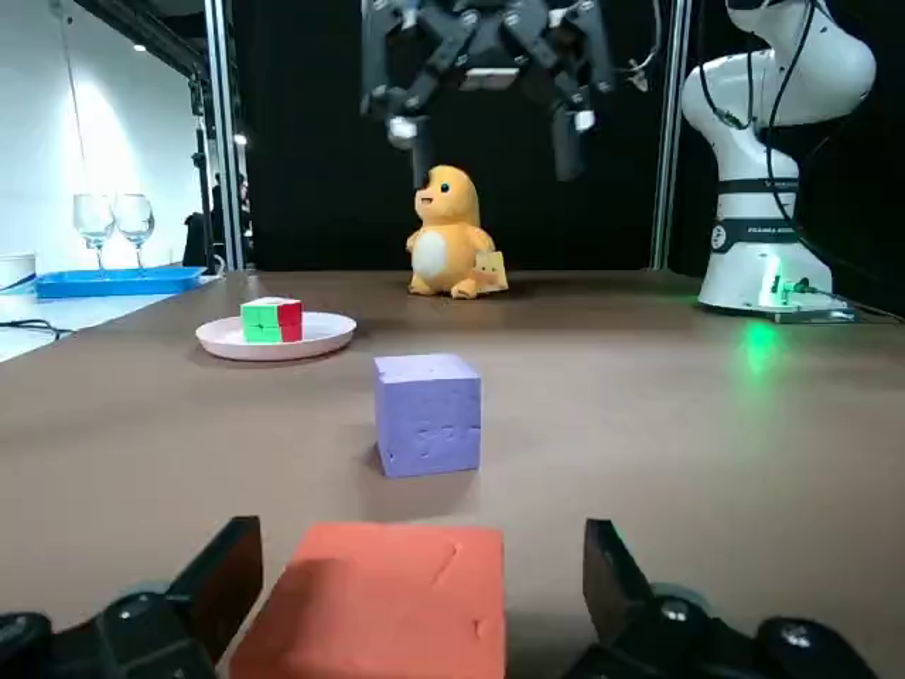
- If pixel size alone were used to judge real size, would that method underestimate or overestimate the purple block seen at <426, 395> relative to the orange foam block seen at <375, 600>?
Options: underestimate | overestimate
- underestimate
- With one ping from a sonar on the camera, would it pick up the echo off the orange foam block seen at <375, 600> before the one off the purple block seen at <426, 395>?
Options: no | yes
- yes
